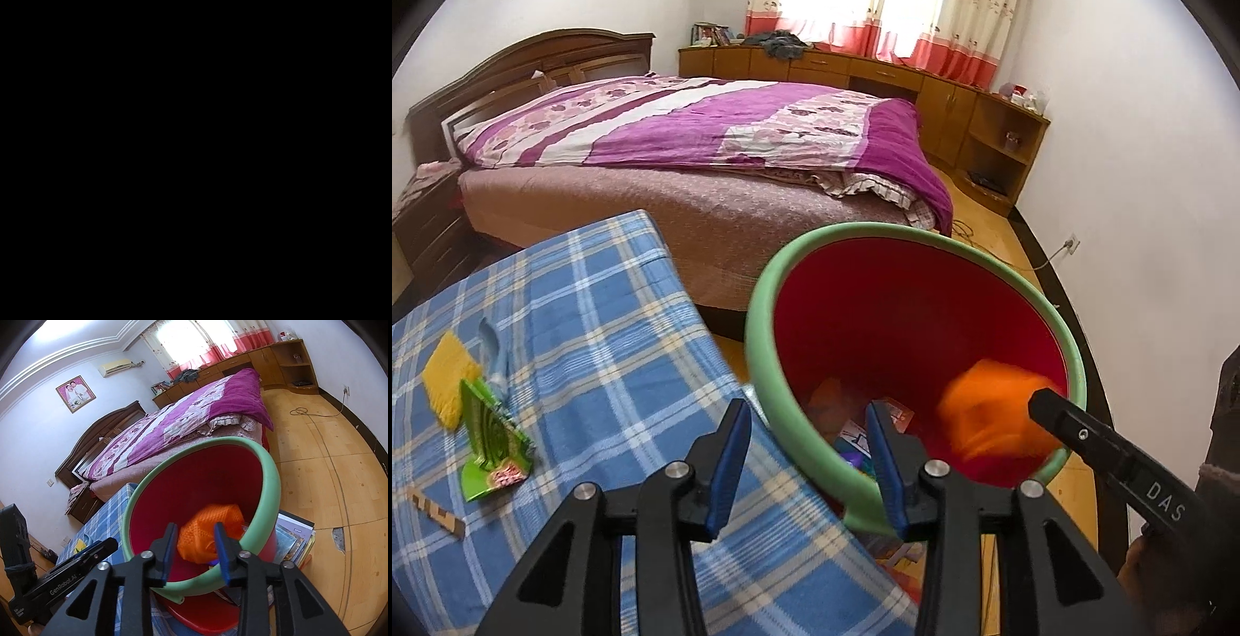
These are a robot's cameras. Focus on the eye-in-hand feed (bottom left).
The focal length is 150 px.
Question: camera to the bin at (267, 475) distance pls
Answer in mm.
Answer: Depth: 126 mm.

Question: The surface at (75, 473) is how far from the camera (mm)?
Answer: That's 1560 mm.

Question: what depth is the surface at (315, 430) at
Answer in mm.
Answer: 855 mm or so.

Question: What's the z-distance of the surface at (81, 511) from the camera (mm)?
Answer: Roughly 1420 mm from the viewpoint.

Question: How far does the surface at (231, 564) lie from the point of view of this shot (mm)?
Answer: Looks like 70 mm.

Question: How much is the distance from the bin at (267, 475) to the surface at (149, 482) (mm)?
Answer: Approximately 222 mm.

Question: Guess how far the surface at (117, 380) is from the lens. Answer in mm.
Answer: 2163 mm.

